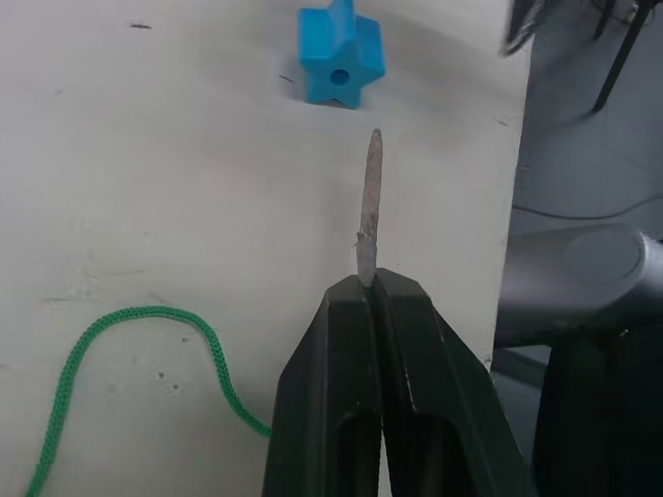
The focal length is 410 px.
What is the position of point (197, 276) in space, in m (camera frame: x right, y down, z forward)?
(-0.040, 0.009, 0.119)

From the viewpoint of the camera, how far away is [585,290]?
1.047 feet

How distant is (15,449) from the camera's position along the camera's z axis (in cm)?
9.4

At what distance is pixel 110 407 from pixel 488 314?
114 millimetres

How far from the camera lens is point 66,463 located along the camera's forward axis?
95mm

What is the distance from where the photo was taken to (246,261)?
0.403 ft

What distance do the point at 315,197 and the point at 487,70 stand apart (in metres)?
0.122

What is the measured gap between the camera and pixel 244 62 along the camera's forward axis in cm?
16.6

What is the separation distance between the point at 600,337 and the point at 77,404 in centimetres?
36.5

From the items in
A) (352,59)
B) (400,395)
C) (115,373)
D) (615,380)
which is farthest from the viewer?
(615,380)

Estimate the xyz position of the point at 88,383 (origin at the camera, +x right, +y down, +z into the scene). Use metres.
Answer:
(-0.063, 0.036, 0.104)

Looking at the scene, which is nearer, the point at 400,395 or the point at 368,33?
the point at 400,395

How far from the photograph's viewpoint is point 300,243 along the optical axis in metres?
0.130

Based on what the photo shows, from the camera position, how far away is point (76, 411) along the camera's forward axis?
10.0 centimetres

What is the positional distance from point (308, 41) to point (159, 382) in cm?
12.5

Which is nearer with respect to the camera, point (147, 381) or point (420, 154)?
point (147, 381)

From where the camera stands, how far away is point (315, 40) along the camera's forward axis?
5.88 inches
